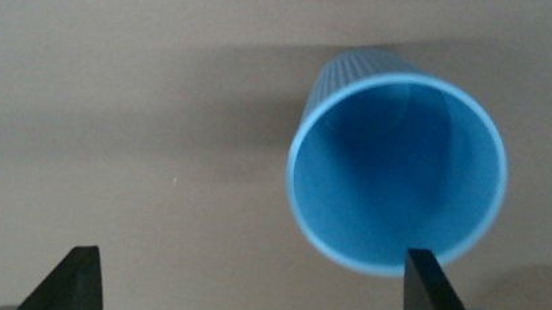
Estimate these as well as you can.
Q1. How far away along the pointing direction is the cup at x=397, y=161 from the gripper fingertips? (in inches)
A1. Approximately 4.5 inches

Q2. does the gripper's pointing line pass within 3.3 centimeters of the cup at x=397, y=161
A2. No

